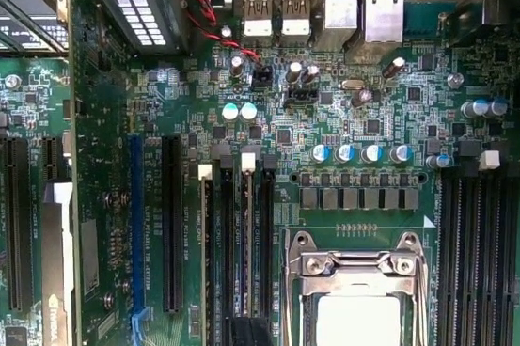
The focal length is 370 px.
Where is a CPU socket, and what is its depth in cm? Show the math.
Location: (356, 306)
Edge pixels: (282, 307), (426, 308)
Span in pixels = sqrt((426 - 282)^2 + (308 - 307)^2) = 144 px
Actual span: about 7.5 cm
Distance from the camera = focal length * actual span / span in pixels = 370 * 7.5 / 144 = 19.3 cm
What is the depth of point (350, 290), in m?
0.189
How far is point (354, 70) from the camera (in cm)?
18.9
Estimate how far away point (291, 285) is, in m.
0.193
